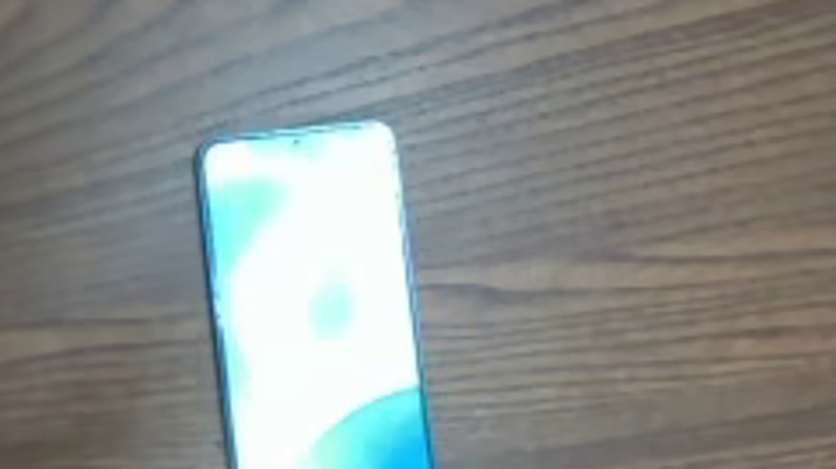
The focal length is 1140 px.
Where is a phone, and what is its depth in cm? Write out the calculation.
Location: (313, 292)
Opposite edges: (220, 355), (414, 332)
Apparent size = √((414 − 220)² + (355 − 332)²) = 195 px
Actual size ≈ 7.4 cm
Distance = focal length × actual size / apparent size = 1140 × 7.4 / 195 = 43.3 cm
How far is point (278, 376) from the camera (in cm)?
42.2
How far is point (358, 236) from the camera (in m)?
0.43
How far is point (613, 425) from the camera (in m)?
0.45
